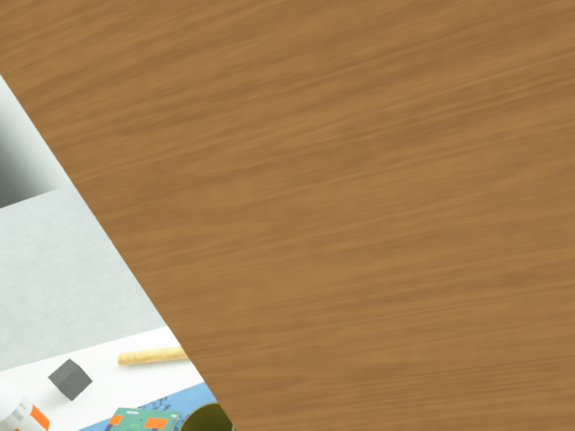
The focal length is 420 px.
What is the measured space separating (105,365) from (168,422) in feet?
0.86

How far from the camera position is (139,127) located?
24.9cm

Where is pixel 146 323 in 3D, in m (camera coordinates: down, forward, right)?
(0.587, 2.250, -0.762)

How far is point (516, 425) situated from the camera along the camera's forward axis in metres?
0.36

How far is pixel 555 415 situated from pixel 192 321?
31.5 centimetres

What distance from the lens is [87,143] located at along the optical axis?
0.26m

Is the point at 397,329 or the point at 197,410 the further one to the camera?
the point at 197,410

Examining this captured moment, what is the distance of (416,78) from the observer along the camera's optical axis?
21.9 cm

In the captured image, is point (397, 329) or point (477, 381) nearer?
point (397, 329)

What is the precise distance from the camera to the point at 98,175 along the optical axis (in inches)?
10.64

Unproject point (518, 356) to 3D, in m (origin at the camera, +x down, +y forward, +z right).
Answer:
(0.108, 0.319, 0.178)

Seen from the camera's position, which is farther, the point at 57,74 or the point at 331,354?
the point at 331,354

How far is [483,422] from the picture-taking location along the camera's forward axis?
36.6 centimetres

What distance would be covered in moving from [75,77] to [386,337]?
0.28 meters

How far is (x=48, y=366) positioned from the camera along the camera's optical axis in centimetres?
90.4

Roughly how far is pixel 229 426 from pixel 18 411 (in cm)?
35.0

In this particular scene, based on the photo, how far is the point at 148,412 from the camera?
2.255ft

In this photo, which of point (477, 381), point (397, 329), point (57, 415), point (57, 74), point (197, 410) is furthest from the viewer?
point (57, 415)

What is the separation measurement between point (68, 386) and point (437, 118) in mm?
829

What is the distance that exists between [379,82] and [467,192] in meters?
0.09

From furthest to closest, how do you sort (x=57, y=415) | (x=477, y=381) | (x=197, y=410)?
(x=57, y=415), (x=197, y=410), (x=477, y=381)

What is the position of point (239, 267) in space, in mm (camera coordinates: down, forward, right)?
(37, 299, -35)

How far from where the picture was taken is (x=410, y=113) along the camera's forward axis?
9.03 inches
